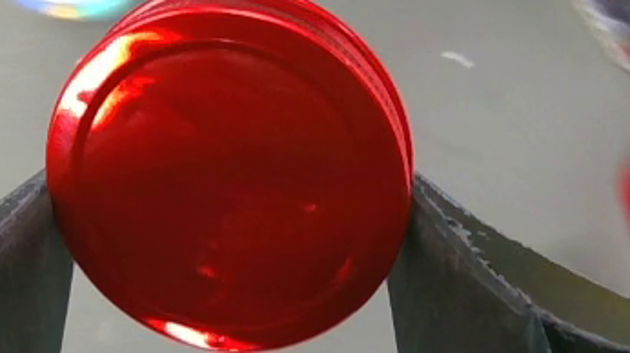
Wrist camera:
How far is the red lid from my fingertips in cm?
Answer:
3.3
